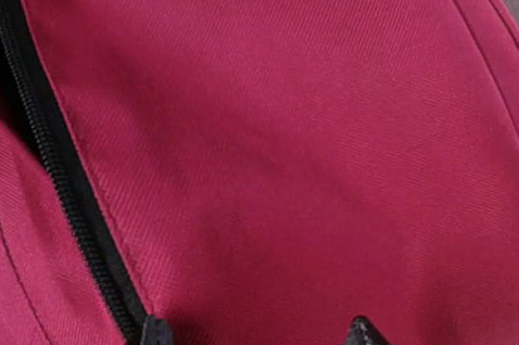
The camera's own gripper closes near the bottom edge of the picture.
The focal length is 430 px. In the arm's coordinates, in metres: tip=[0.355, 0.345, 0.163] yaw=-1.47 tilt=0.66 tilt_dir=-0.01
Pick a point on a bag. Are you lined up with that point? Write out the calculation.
Bag: at (245, 113)
Where the gripper would land if lowered vertically: (252, 325)
Offset right in the picture ≈ 0.000 m
Offset up in the picture ≈ 0.060 m
Picture right, in the arm's axes = (cos(yaw), sin(yaw)) = (cos(-1.47), sin(-1.47)) = (0.101, -0.995)
Picture up, in the arm's axes = (-sin(yaw), cos(yaw)) = (0.995, 0.101)
Move = offset right × picture right + offset up × picture up = 0.000 × (0.101, -0.995) + 0.060 × (0.995, 0.101) = (0.060, 0.006) m
New position = tip + move = (0.355, 0.345) + (0.060, 0.006) = (0.415, 0.351) m
Distance to move = √(0.060² + 0.006²) = 0.060 m
Lined up (within 0.02 m)? 0.060 ≥ 0.02, so no
